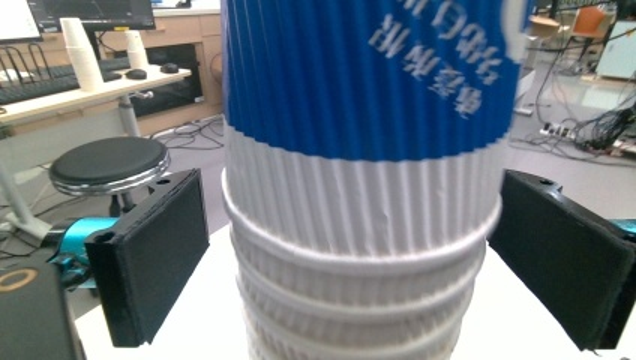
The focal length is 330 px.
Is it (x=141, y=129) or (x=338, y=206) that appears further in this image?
(x=141, y=129)

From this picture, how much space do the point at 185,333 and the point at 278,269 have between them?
0.341m

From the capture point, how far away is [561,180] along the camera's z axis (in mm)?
1929

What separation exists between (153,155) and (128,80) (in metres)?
0.557

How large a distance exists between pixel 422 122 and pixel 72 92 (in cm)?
150.7

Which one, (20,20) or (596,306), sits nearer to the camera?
(596,306)

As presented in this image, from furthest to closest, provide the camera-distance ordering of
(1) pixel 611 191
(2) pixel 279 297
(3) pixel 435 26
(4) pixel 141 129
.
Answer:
(4) pixel 141 129 > (1) pixel 611 191 > (2) pixel 279 297 > (3) pixel 435 26

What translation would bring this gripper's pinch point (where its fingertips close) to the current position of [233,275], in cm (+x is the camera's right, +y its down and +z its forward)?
(-12.1, 11.8, 31.3)

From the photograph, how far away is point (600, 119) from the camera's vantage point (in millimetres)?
2377

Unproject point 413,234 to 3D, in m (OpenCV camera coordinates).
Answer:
(0.020, 0.011, 0.068)

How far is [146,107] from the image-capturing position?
240.3cm

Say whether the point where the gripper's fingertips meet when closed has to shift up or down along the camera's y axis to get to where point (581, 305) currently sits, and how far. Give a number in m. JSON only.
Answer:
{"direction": "down", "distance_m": 0.019}

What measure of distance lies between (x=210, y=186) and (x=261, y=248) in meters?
1.900

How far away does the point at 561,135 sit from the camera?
2476 mm

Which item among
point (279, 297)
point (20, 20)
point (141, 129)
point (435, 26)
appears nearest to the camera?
point (435, 26)

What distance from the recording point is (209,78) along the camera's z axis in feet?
8.977

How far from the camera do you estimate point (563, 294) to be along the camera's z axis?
0.238 ft

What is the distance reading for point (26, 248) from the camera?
1.380 metres

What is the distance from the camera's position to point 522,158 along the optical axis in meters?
2.190

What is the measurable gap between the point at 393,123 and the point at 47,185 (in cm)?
234.8

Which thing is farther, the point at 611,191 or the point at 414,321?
the point at 611,191

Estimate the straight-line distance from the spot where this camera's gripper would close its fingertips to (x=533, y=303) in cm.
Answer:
40.0

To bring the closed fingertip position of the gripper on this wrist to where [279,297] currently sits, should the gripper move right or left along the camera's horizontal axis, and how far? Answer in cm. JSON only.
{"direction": "left", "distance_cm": 1.9}

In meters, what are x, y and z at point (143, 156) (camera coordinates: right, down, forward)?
(-0.537, -0.071, 0.994)

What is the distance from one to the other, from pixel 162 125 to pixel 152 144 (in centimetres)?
166.8

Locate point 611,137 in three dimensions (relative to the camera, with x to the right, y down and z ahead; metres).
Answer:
(2.058, -0.299, 2.269)

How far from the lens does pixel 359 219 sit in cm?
6.6
